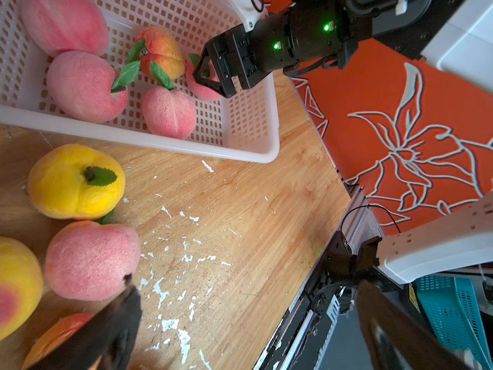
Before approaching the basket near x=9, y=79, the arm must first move 24.7 cm left and 7.7 cm up.
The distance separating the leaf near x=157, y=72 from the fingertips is 27.2 cm.
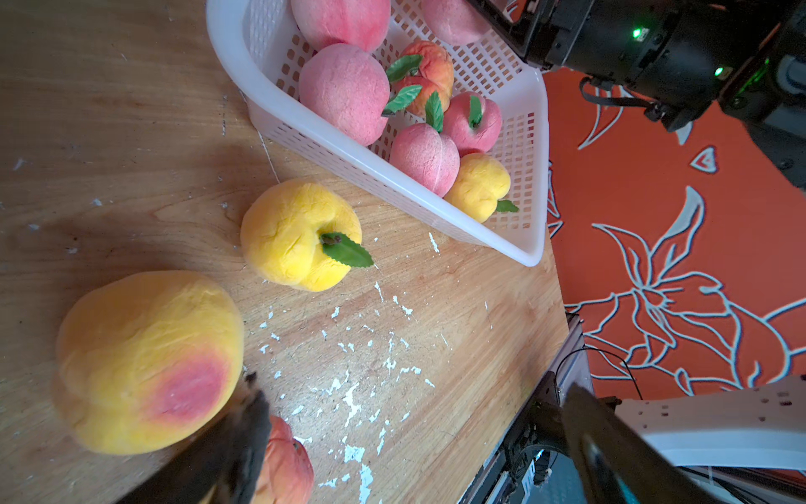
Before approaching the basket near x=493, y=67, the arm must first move 10.8 cm right and 11.3 cm up.
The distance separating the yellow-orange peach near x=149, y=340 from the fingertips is 11.4 cm.
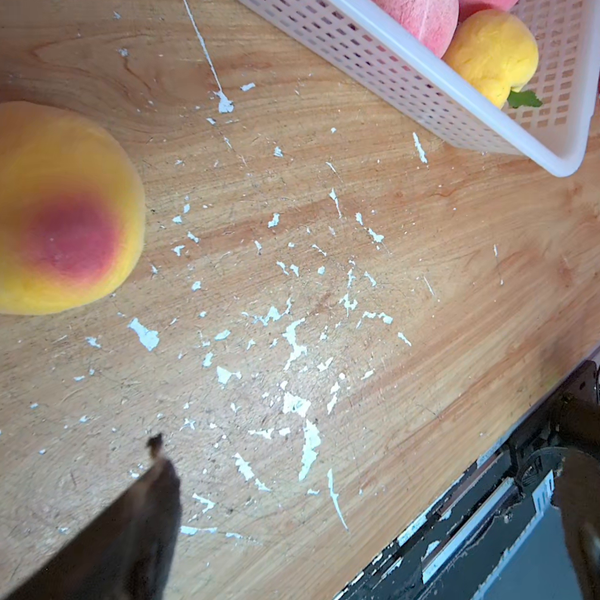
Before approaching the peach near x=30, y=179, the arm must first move 11.3 cm left and 4.7 cm up.
